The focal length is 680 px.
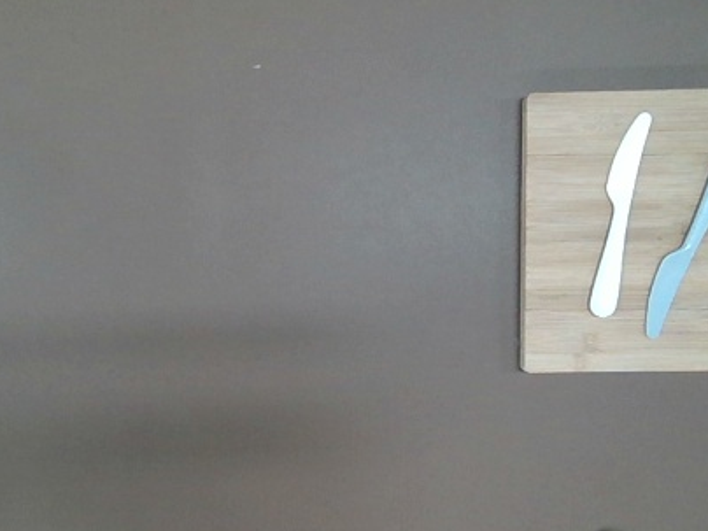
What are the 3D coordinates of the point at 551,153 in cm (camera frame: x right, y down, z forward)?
(16.7, -9.4, 59.4)

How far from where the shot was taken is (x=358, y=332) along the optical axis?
0.605 metres

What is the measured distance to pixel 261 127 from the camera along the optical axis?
600mm

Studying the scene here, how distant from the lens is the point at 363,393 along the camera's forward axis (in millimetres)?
606

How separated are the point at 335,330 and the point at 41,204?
0.939 ft

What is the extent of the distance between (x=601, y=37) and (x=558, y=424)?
0.337m

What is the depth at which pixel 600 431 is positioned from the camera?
60.7cm

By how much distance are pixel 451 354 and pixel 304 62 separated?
11.24 inches

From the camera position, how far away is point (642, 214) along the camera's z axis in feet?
1.949

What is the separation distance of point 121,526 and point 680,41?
65.8cm

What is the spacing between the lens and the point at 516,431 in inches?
23.90

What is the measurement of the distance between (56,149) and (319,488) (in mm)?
385

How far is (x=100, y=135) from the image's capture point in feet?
1.968

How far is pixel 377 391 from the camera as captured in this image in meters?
0.606

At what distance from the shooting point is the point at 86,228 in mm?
602

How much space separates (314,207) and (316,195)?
0.011m

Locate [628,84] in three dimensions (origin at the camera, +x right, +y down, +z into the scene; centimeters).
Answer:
(23.3, -15.3, 60.0)

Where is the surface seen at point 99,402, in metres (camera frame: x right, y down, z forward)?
(-0.235, 0.126, 0.606)
